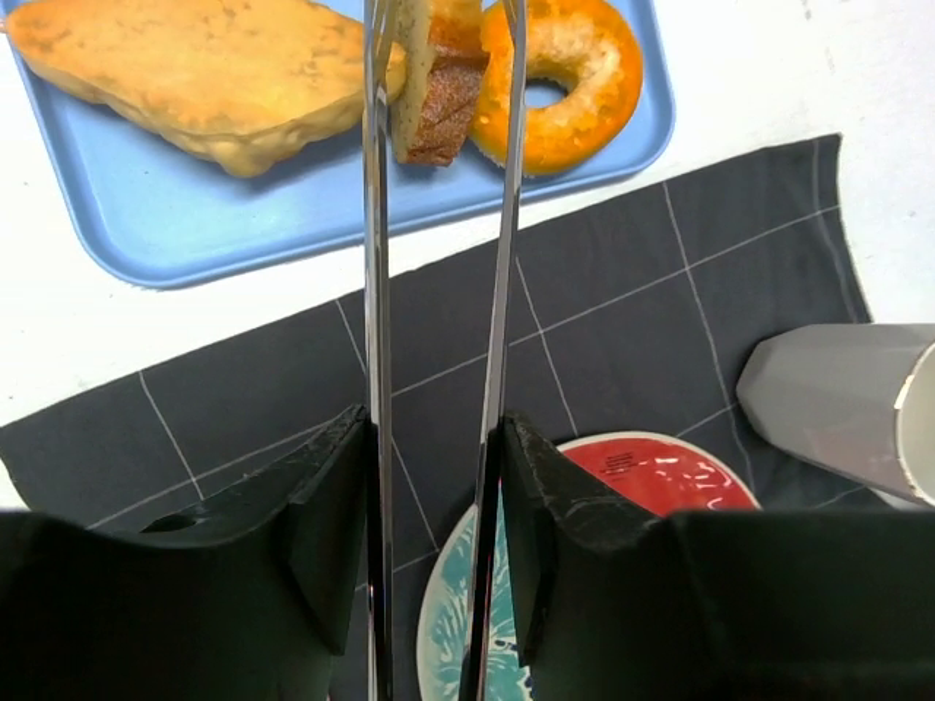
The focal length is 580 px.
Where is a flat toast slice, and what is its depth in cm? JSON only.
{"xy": [205, 66], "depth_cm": 22.5}
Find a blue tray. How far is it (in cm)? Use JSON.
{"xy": [161, 219], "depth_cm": 27.0}
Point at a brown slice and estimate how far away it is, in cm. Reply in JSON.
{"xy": [439, 110], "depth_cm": 23.1}
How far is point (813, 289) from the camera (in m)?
0.349
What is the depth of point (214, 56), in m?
0.226
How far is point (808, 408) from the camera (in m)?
0.283
